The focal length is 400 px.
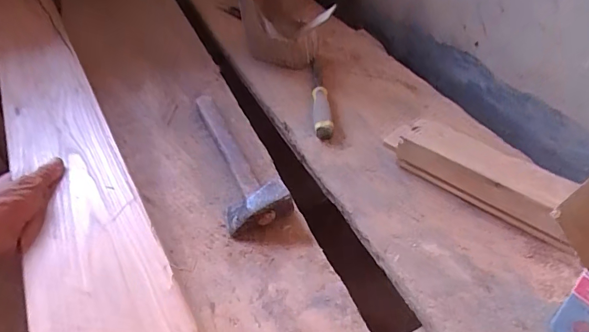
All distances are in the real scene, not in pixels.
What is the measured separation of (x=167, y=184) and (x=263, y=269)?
0.749ft

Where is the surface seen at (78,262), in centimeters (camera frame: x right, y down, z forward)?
(-23.8, 10.6, 44.4)

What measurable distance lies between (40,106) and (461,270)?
715mm

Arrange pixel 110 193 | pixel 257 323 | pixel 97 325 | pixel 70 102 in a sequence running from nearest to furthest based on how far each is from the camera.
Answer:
pixel 97 325 < pixel 257 323 < pixel 110 193 < pixel 70 102

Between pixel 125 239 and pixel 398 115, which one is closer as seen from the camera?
pixel 125 239

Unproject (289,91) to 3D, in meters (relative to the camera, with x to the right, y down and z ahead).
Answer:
(-0.012, -0.168, 0.911)

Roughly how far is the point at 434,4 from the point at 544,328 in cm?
79.9

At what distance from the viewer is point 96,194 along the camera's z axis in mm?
518

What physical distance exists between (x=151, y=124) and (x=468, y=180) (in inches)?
21.80

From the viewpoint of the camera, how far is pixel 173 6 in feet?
3.614

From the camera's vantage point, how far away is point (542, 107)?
68.4 centimetres

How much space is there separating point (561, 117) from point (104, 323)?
719 mm

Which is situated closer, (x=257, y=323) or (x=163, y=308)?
(x=163, y=308)

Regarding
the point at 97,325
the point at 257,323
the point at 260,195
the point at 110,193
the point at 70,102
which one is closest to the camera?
the point at 97,325

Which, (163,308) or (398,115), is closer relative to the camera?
(163,308)

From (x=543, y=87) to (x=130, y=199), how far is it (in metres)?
0.671

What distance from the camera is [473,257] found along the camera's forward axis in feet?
1.639

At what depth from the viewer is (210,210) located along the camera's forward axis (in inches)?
23.63

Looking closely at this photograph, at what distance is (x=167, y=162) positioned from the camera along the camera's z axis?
69.4 centimetres

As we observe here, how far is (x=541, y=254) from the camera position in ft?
1.615

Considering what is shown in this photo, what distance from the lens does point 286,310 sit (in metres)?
0.470

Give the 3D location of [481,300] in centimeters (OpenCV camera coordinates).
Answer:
(21.4, 15.4, 45.9)

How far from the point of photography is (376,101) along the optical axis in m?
0.766
